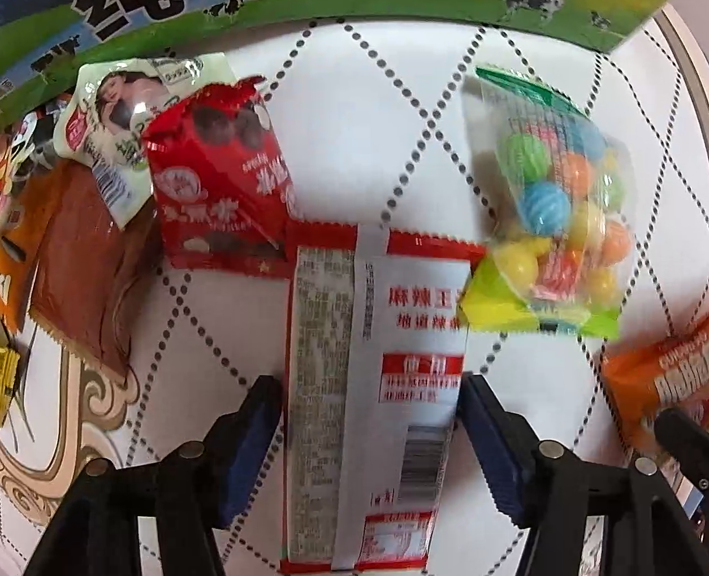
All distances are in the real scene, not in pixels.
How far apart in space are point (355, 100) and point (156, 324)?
0.097 m

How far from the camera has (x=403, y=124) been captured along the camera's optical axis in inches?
3.96

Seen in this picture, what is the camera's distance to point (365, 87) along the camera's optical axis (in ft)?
0.330

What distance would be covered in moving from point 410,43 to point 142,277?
0.123m

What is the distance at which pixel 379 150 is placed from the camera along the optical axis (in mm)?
100

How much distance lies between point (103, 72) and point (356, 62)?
96 mm

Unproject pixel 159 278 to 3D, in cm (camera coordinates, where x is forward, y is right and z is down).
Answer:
(10.1, -6.4, -0.3)

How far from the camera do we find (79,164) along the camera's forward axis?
9.0cm

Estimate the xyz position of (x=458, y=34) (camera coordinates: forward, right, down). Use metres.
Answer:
(0.101, 0.038, -0.096)

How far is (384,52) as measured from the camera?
0.101 meters

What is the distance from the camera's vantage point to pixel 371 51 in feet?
0.330

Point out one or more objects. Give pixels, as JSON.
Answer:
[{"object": "brown pack", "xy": [83, 267]}, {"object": "long red-and-white spicy strip packet", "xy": [366, 386]}, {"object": "red chocolate bag", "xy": [219, 188]}, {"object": "white-green pouch", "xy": [123, 131]}]

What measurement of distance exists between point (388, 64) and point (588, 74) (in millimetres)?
90

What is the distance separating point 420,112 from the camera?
10.1cm

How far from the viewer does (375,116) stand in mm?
100
